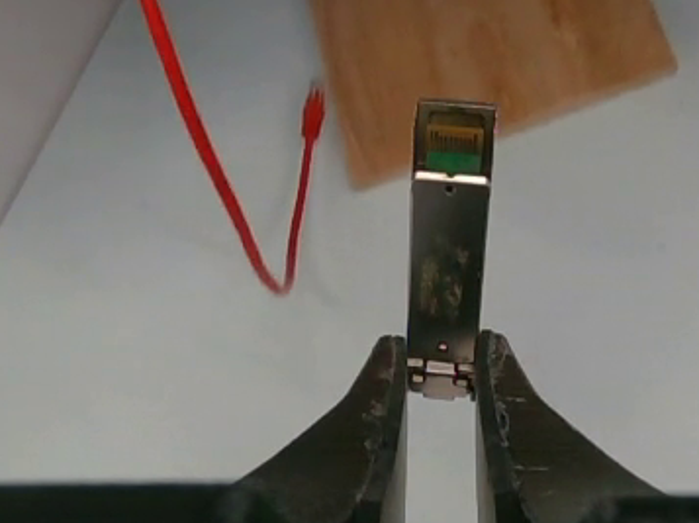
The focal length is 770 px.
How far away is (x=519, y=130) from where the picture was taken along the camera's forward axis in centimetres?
48.0

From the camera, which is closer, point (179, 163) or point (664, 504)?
point (664, 504)

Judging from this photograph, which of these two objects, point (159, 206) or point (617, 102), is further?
point (159, 206)

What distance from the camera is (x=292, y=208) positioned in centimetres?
53.5

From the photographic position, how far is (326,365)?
50.0 centimetres

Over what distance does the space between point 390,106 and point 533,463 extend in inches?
17.49

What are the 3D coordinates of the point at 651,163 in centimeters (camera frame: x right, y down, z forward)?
(18.3, -6.0, 44.5)

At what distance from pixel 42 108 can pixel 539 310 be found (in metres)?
0.422

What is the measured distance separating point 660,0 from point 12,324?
515 mm

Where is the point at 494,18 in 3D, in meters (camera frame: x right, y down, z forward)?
(0.095, -0.160, 0.495)

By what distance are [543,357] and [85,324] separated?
33.4cm

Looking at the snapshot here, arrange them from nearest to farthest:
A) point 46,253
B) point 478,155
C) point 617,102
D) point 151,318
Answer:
point 478,155
point 617,102
point 151,318
point 46,253

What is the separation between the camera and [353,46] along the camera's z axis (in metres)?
0.533

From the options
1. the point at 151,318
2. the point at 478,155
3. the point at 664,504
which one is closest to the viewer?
the point at 664,504

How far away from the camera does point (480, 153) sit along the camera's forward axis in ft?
0.438

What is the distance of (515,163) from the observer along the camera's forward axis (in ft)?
1.570

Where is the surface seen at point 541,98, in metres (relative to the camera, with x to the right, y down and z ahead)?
(0.121, -0.102, 0.469)

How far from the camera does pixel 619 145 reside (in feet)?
1.492

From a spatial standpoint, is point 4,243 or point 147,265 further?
point 4,243

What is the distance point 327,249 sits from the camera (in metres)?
0.517

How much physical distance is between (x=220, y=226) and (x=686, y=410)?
0.333m

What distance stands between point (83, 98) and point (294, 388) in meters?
0.300

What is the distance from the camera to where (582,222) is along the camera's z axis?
45.4 centimetres
